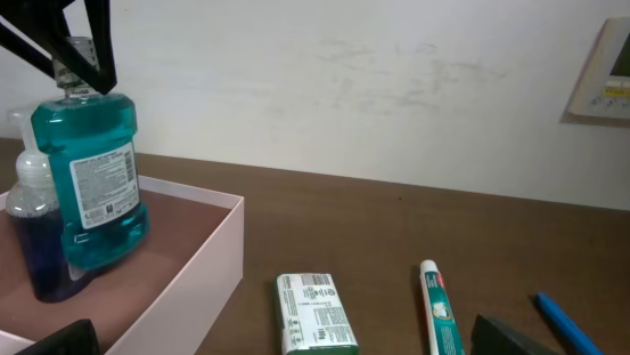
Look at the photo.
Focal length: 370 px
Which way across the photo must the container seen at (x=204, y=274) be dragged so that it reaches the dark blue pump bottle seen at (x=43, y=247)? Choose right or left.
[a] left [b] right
a
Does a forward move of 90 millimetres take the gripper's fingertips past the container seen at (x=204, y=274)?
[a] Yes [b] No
b
